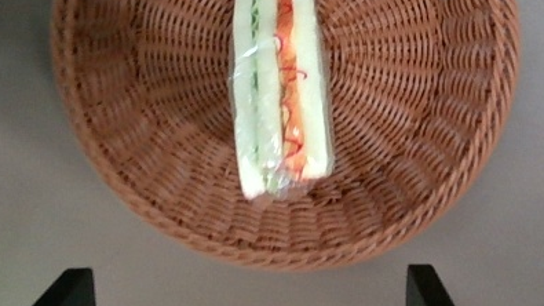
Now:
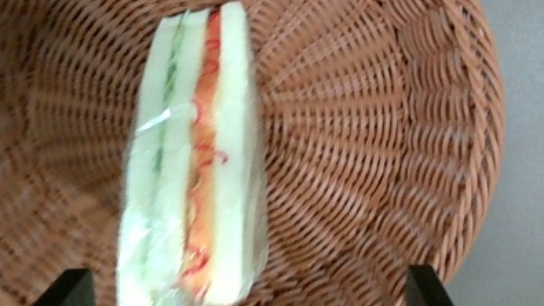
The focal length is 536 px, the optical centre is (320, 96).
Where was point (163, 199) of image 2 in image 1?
[262, 107]
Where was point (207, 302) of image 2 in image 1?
[304, 175]
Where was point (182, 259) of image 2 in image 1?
[282, 148]
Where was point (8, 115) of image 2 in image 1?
[125, 63]
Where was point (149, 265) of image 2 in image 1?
[259, 152]
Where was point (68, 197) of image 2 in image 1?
[174, 126]
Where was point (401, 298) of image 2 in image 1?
[445, 182]
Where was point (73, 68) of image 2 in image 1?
[172, 22]
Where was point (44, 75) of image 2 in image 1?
[149, 29]
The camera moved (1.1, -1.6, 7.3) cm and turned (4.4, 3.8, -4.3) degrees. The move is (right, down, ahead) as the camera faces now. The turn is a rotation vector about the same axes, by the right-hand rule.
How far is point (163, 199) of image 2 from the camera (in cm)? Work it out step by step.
Same point in image 1: (262, 107)
Lens distortion: small
Corrected for the turn = (262, 107) rotated by (-4.4, -3.8, 4.3) degrees = (223, 143)
Shift in x = 223 − 163 = 60 px
Pixels from centre = 223 − 320 = -97 px
Depth = (focal length × move right − pixels from centre × move ahead) ÷ shift = (536 × 1.1 − (-97) × 7.3) ÷ 60 = (589.6 − (-708.1)) ÷ 60 = 1297.7 ÷ 60 = 21.6 cm
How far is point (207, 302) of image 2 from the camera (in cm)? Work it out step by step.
Same point in image 1: (304, 175)
Lens distortion: small
Corrected for the turn = (304, 175) rotated by (-4.4, -3.8, 4.3) degrees = (260, 215)
Shift in y = 215 − 302 = -87 px
Pixels from centre = 215 − 96 = 119 px
Depth = (focal length × move down − pixels from centre × move ahead) ÷ shift = (536 × (-1.6) − 119 × 7.3) ÷ (-87) = (-857.6 − 868.7) ÷ (-87) = -1726.3 ÷ (-87) = 19.8 cm
